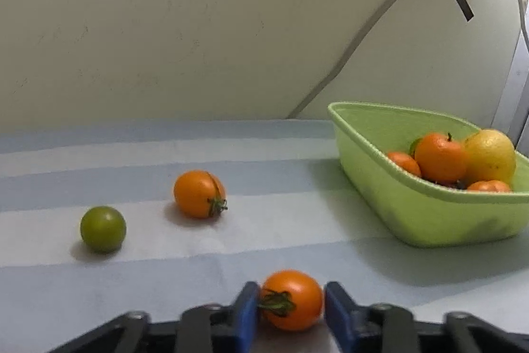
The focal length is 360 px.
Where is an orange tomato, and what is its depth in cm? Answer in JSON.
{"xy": [289, 303], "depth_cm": 13.9}
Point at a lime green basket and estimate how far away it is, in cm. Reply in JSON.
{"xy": [424, 213], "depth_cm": 20.3}
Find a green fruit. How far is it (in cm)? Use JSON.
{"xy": [102, 226], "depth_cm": 16.9}
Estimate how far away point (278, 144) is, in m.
0.346
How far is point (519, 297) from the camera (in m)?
0.197
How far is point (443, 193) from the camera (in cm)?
18.3
